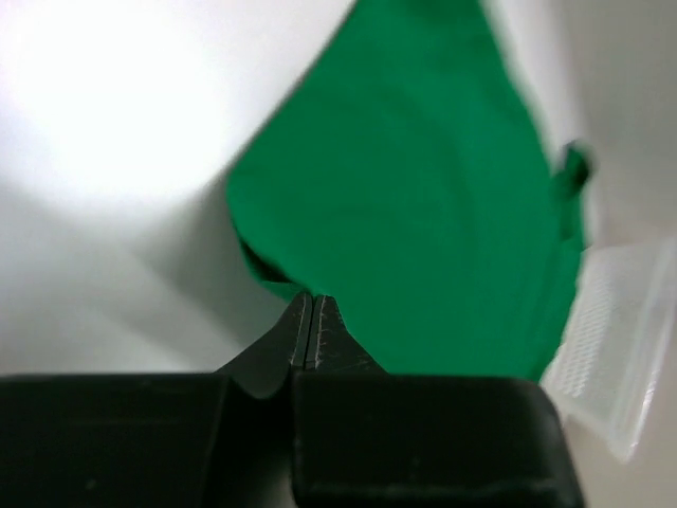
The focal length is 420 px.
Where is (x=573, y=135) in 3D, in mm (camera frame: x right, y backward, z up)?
(317, -536, 159)

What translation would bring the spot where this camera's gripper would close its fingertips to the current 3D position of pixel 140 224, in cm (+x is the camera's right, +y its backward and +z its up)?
(-8.6, -4.8, 3.3)

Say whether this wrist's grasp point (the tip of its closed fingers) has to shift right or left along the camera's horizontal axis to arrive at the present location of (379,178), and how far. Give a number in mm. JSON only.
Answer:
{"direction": "right", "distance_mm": 41}

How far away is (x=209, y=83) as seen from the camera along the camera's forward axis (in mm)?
207

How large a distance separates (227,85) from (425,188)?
0.187 m

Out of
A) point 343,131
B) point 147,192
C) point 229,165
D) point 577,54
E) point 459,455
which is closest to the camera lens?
point 459,455

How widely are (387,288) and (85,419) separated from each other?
0.309 m

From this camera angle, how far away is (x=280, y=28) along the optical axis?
0.746 ft

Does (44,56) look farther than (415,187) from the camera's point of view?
No

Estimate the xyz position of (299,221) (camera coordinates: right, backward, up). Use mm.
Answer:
(-19, -261, 23)

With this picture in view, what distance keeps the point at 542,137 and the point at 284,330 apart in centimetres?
47.2

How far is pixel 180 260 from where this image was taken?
21.4 centimetres

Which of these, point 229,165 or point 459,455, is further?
point 229,165

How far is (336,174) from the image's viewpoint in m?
0.274

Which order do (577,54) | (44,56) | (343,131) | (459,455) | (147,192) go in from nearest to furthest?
(459,455)
(44,56)
(147,192)
(343,131)
(577,54)

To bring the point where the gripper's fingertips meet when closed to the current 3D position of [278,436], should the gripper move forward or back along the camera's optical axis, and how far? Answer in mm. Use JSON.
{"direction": "back", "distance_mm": 94}

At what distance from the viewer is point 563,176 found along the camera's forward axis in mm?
534

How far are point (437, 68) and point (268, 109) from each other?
6.42 inches

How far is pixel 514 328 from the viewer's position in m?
0.517

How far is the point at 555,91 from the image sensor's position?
47.7cm

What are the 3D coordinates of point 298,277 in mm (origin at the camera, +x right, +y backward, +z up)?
(-20, -265, -13)

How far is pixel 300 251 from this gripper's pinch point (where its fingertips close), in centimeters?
11.9

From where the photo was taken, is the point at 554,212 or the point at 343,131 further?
the point at 554,212

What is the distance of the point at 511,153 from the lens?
430 mm

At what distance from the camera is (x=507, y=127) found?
415mm

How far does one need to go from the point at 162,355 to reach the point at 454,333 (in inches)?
11.55

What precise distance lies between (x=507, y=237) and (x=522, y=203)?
0.152 ft
